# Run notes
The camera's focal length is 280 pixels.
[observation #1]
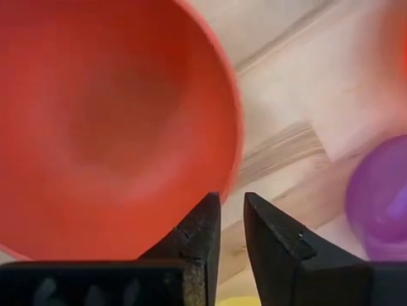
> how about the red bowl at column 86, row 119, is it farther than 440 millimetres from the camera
No
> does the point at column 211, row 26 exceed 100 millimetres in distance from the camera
Yes
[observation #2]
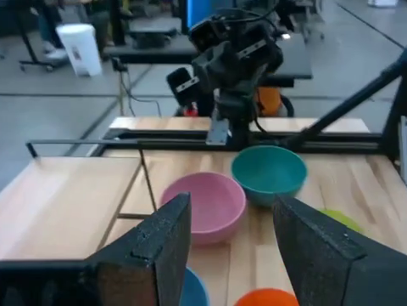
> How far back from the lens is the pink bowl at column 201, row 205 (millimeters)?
Approx. 538 millimetres
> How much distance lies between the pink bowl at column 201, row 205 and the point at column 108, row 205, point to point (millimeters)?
Approx. 204 millimetres
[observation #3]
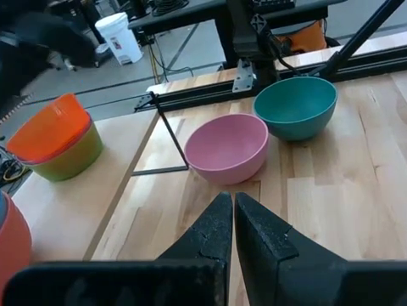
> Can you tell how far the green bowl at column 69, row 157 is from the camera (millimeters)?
Approx. 378 millimetres
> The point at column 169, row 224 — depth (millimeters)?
Approx. 474 millimetres
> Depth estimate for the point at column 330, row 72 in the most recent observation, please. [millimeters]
Approx. 622 millimetres
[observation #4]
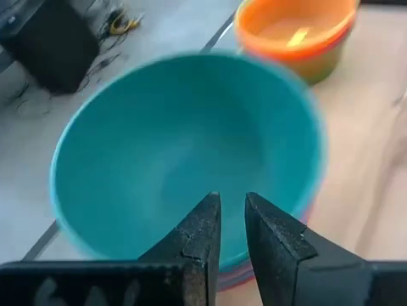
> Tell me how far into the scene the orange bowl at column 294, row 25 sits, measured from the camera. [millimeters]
Approx. 325 millimetres
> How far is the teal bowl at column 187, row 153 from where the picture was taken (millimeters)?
Approx. 243 millimetres
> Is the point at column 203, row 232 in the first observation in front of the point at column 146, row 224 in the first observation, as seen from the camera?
Yes
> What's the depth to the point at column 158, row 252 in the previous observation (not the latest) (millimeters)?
Approx. 437 millimetres
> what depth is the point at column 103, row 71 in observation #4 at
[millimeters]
Approx. 2325 millimetres
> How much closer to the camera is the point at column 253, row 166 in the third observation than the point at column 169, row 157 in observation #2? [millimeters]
276 millimetres
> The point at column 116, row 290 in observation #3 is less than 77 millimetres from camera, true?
Yes
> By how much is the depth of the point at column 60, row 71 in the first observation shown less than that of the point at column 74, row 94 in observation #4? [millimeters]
2086 millimetres
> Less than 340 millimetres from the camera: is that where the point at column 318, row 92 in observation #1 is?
Yes
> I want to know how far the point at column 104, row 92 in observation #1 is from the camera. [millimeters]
Approx. 190 millimetres
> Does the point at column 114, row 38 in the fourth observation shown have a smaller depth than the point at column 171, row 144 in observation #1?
No
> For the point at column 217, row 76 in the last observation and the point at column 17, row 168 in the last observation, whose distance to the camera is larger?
The point at column 17, row 168 in the last observation
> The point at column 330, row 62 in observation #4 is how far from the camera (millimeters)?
Approx. 276 millimetres
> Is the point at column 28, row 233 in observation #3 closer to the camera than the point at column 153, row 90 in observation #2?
Yes
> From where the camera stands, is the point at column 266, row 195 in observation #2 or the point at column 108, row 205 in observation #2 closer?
The point at column 108, row 205 in observation #2
